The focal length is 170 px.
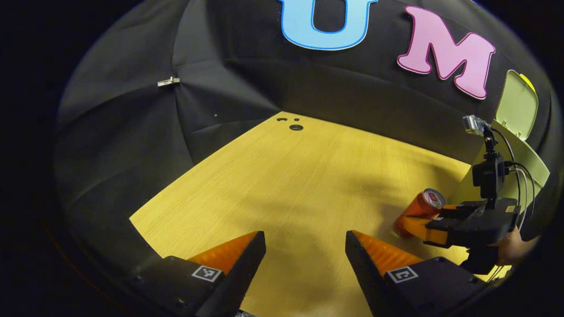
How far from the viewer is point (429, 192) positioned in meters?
0.207

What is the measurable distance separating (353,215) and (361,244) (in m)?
0.229

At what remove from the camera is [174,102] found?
58.3 cm

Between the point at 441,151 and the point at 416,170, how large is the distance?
0.666 ft

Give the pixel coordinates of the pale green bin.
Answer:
(523,159)

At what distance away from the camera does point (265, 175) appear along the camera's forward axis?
0.419 meters

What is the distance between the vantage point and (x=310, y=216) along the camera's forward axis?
31.5cm

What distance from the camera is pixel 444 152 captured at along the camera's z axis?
1.478ft

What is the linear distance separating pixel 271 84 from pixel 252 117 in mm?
202

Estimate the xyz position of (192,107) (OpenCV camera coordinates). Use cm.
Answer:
(-39.2, -24.9, 64.3)

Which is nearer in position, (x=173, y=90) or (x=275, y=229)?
(x=275, y=229)

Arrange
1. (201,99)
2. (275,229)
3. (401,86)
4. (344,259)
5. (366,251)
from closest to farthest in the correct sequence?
(366,251), (344,259), (275,229), (401,86), (201,99)

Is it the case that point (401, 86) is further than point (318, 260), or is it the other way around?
point (401, 86)

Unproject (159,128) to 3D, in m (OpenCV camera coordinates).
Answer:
(-0.512, -0.140, 0.566)

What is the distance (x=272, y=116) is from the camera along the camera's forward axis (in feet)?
2.512

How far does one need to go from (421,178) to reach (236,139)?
0.629 metres

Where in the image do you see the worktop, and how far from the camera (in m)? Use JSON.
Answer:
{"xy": [292, 186], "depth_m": 0.388}

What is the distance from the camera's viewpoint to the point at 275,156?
487 millimetres

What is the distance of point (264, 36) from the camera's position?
47.7 cm
